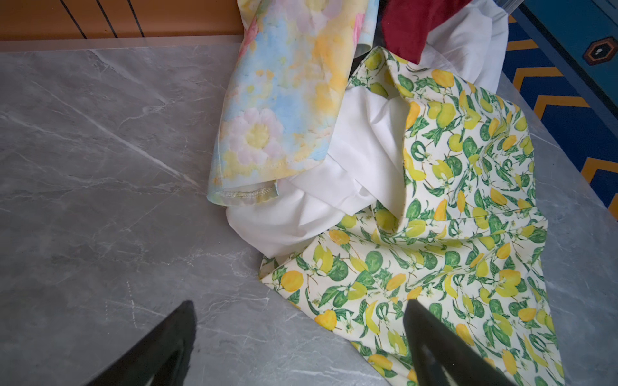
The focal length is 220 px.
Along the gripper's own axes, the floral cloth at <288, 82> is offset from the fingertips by 1.1 centimeters to the left, 8.1 centimeters up and 16.4 centimeters forward.
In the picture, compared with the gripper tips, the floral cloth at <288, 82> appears higher.
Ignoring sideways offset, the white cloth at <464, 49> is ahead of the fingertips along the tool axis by 27.4 centimeters.
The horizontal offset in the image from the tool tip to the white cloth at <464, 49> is 22.2 centimeters to the right.
